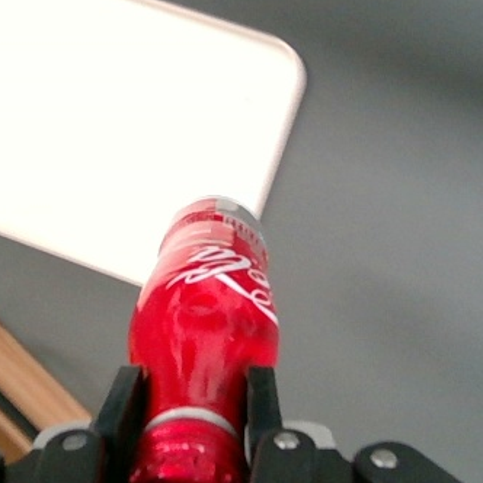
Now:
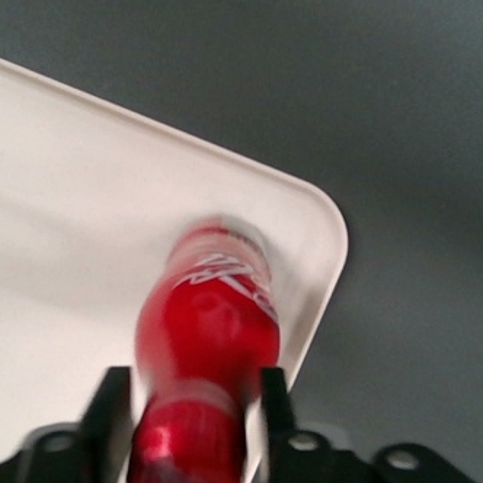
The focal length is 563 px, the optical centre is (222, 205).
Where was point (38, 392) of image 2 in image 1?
[125, 174]
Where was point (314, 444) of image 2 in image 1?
on the gripper
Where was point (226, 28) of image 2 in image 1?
out of view
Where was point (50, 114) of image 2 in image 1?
[121, 14]
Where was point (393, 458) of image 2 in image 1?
on the gripper
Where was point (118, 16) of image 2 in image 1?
out of view
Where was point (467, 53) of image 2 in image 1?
out of view
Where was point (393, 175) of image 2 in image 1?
[319, 34]
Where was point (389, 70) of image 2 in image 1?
out of view
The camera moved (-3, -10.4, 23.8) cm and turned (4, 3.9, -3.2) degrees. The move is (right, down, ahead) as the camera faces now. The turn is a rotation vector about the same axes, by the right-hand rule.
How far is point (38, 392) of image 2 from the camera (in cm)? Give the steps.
Same point in image 1: (125, 174)
Lens distortion: small
With the camera's turn undone = (125, 174) rotated by (-4, -3.9, 3.2) degrees = (86, 207)
Disparity in y = 207 - 392 = -185 px
Pixels from centre = 207 - 205 = 2 px
Depth = (focal length * move down - pixels from centre * move ahead) / disparity = (563 * (-10.4) - 2 * 23.8) / (-185) = (-5855.2 - 47.6) / (-185) = -5902.8 / (-185) = 31.9 cm
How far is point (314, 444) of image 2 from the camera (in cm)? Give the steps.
Same point in image 1: it moves with the camera, so can't triangulate
Depth ≈ 10.5 cm
